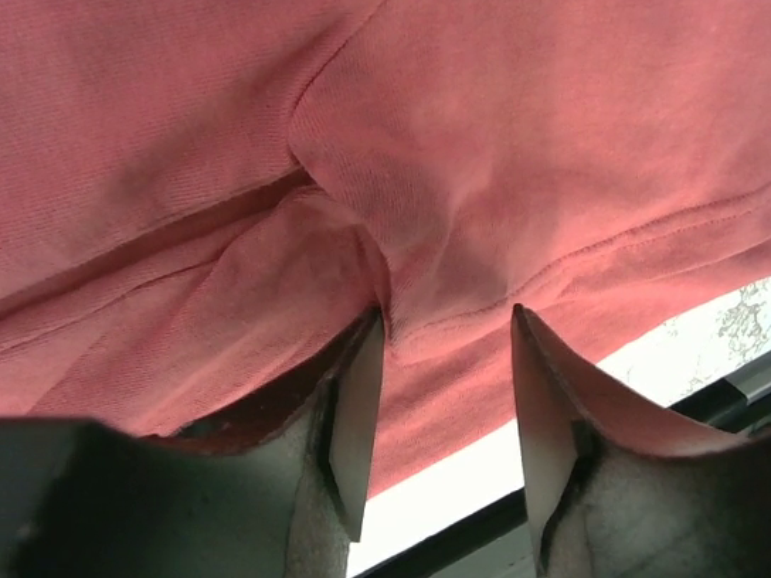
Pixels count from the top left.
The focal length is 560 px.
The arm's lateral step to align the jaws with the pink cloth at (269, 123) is 3.4 cm left.
